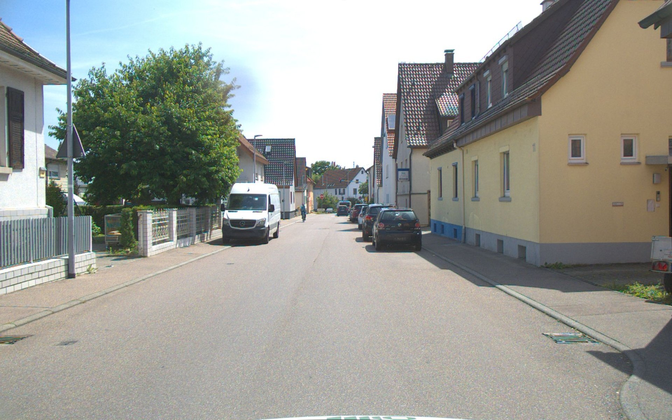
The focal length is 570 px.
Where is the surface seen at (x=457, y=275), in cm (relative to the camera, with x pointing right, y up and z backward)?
(256, -146, -1246)

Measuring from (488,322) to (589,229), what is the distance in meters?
7.23

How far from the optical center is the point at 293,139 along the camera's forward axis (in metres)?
72.1

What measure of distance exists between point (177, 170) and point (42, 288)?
1179cm

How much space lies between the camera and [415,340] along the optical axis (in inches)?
255

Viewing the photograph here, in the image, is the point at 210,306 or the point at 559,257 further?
the point at 559,257

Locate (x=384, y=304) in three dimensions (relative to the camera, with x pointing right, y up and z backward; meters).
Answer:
(0.68, -1.47, -8.86)

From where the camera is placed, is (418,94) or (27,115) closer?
(27,115)

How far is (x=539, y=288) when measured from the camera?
10002 mm

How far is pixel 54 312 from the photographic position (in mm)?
8804

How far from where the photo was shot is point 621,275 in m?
11.2

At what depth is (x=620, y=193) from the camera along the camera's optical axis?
44.0 feet

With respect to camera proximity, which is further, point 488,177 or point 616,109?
point 488,177

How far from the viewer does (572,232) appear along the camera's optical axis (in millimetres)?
13418

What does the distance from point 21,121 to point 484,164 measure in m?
13.2

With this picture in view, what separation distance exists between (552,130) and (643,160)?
7.33ft

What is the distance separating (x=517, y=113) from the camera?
14007 millimetres

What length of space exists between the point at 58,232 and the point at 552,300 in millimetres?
10083

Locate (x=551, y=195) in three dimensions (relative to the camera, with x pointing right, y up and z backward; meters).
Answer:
(4.99, 0.26, -13.39)

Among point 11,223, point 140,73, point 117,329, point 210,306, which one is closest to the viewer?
point 117,329

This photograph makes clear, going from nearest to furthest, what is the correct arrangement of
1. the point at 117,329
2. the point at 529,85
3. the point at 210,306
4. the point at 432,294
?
1. the point at 117,329
2. the point at 210,306
3. the point at 432,294
4. the point at 529,85

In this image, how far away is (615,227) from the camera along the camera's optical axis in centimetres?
1342

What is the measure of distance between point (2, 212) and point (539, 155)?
11975mm
